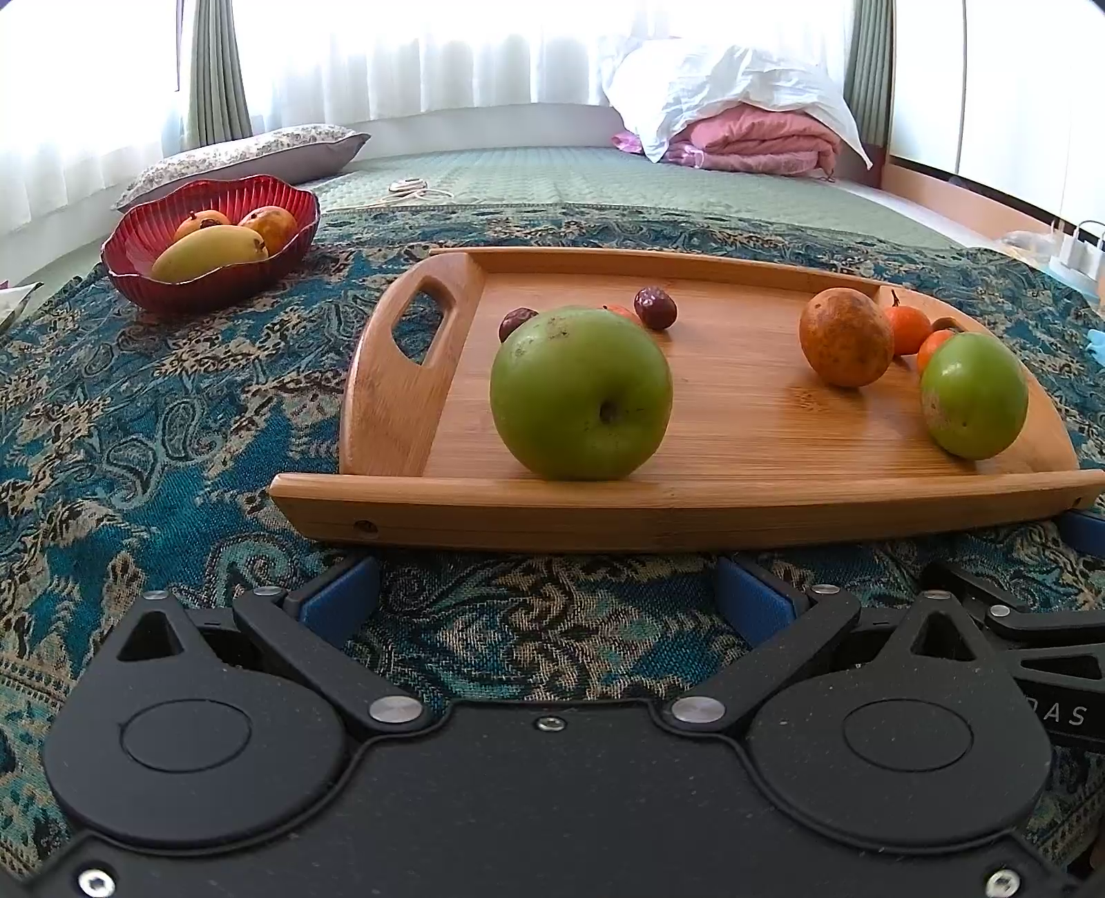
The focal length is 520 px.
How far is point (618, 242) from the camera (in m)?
0.451
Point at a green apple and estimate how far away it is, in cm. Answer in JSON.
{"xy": [582, 393], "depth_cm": 14.2}
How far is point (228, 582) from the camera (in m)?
0.134
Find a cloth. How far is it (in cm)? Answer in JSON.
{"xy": [139, 427], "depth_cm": 21.2}
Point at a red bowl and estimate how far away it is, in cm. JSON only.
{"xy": [208, 275], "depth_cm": 31.5}
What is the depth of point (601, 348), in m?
0.144
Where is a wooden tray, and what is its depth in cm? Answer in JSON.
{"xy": [726, 497], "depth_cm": 14.3}
